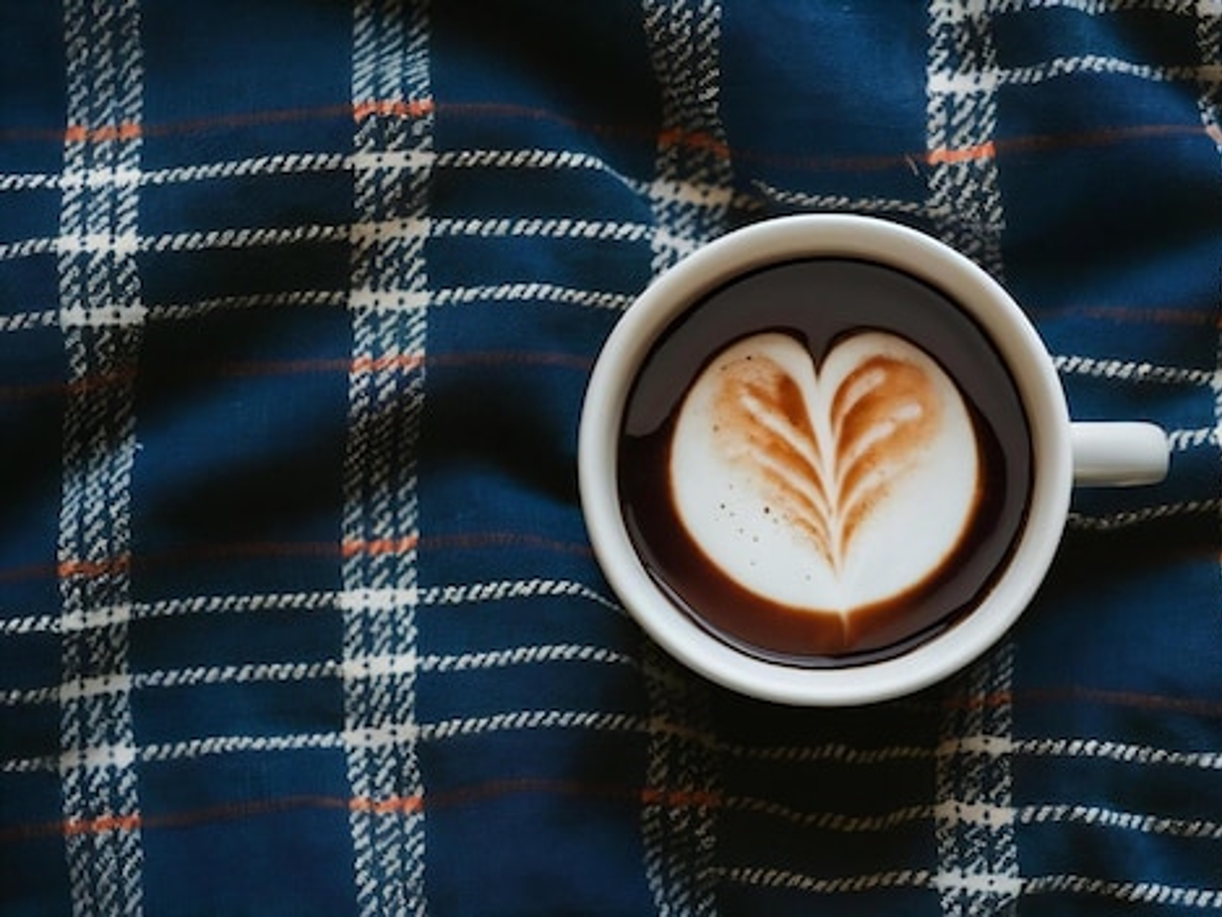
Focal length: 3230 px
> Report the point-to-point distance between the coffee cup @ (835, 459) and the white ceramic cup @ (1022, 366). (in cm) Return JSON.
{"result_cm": 4.1}
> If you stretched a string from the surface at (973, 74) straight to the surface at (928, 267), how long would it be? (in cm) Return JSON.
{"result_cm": 5.7}
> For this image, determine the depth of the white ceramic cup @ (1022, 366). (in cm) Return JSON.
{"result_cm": 63.7}
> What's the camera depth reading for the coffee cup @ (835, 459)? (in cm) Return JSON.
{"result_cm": 63.7}
